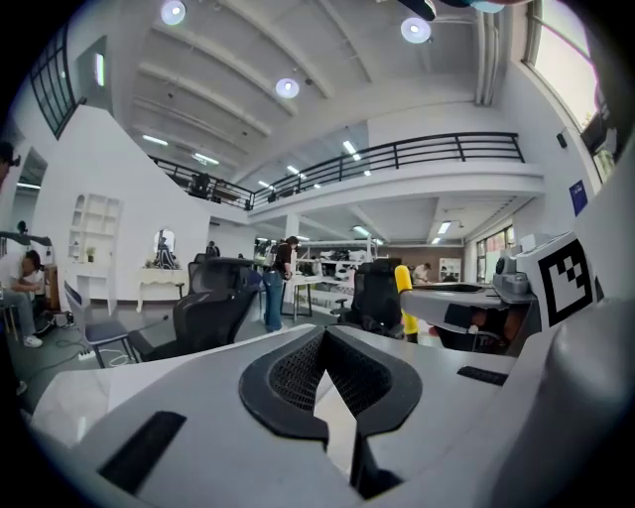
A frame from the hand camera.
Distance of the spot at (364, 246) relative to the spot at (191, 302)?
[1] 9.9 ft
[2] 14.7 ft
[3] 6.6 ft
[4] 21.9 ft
1
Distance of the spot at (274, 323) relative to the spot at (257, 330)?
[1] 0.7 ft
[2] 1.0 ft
2
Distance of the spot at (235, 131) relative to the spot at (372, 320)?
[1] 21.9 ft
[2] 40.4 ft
1
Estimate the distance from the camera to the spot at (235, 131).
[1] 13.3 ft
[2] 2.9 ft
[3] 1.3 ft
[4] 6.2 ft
1
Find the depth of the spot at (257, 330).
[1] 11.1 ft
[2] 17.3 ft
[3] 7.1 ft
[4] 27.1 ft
3
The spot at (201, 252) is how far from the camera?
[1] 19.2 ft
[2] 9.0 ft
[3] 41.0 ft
2
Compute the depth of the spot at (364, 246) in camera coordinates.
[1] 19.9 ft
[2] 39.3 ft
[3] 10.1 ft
3
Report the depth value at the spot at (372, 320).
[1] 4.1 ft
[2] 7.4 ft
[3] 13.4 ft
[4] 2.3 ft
1
